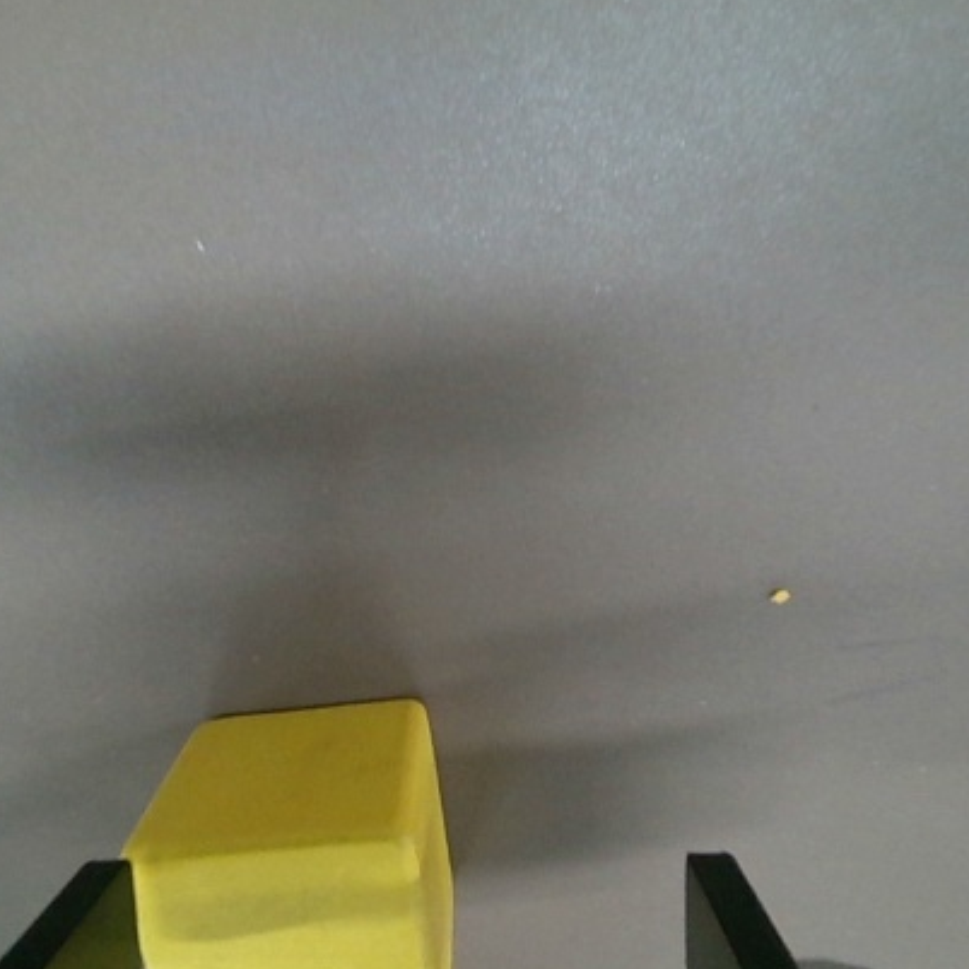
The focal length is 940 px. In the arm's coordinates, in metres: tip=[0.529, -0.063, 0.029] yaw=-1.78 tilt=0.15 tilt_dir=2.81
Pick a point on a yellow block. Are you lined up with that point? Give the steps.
Yellow block: pixel (312, 893)
Where the gripper would land: (412, 873)
Error right in the picture ≈ -0.015 m
Error up in the picture ≈ 0.005 m (measured parallel to the ground, though from here the point appears below the landing spot)
Picture right, in the arm's axes = (cos(yaw), sin(yaw)) = (cos(-1.78), sin(-1.78)) = (-0.208, -0.978)
Picture up, in the arm's axes = (-sin(yaw), cos(yaw)) = (0.978, -0.208)
Move = error right × picture right + error up × picture up = -0.015 × (-0.208, -0.978) + 0.005 × (0.978, -0.208) = (0.008, 0.014) m
New position = tip + move = (0.529, -0.063) + (0.008, 0.014) = (0.537, -0.049) m
Length of the move = √(0.008² + 0.014²) = 0.016 m
Lined up (within 0.02 m)? 0.016 < 0.02, so yes
